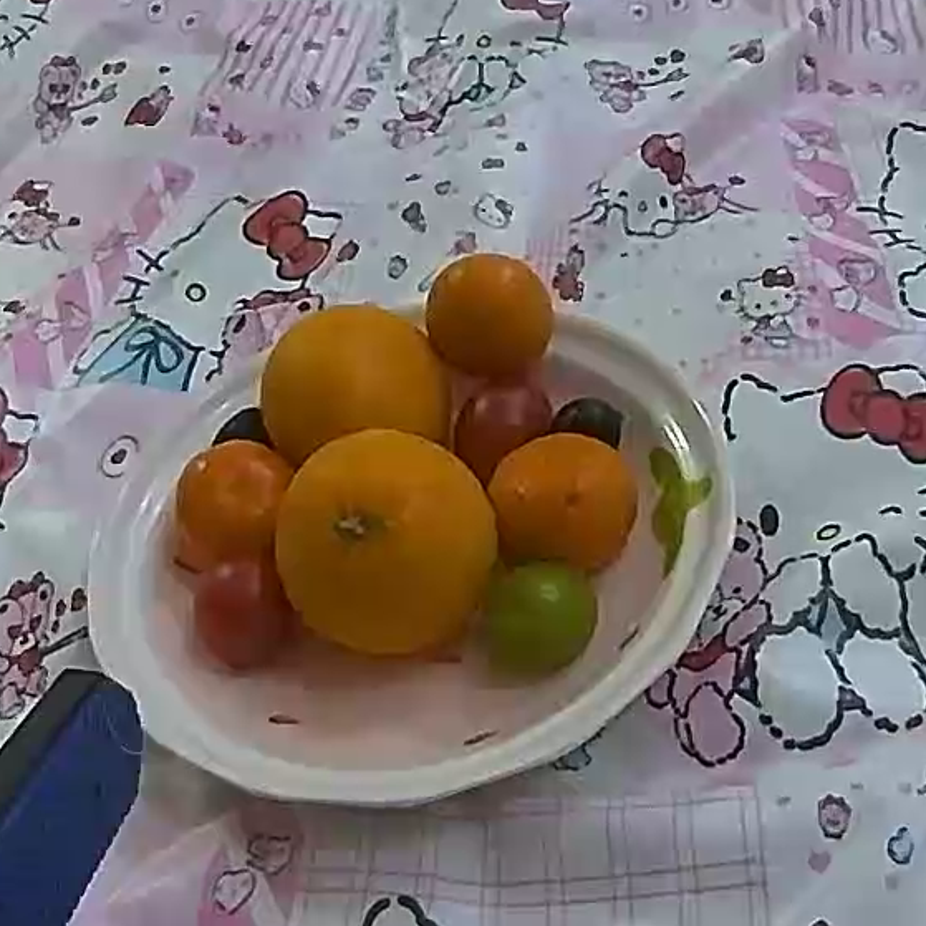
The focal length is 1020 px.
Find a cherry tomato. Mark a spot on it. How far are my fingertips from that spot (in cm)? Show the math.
Where the fingertips would meet: pixel (565, 671), depth ≈ 12.9 cm
Cherry tomato: pixel (244, 613), depth ≈ 28.0 cm
Forward = object depth − fingertip depth = 28.0 − 12.9 = 15.1 cm
Right of the fingertips ≈ -9.1 cm
Down from the fingertips ≈ 2.8 cm
Total distance = √(forward² + right² + down²) = √(15.1² + (-9.1)² + 2.8²) = 17.9 cm
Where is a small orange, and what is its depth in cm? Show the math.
Position in the image: (565, 492)
Opposite edges: (488, 489), (634, 513)
Span in pixels = √((634 − 488)² + (513 − 489)²) = 148 px
True span ≈ 4.2 cm
Depth = focal length × true span / span in pixels = 1020 × 4.2 / 148 = 28.9 cm
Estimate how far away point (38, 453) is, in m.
0.352
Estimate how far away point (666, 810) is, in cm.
23.5
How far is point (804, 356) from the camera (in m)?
0.338
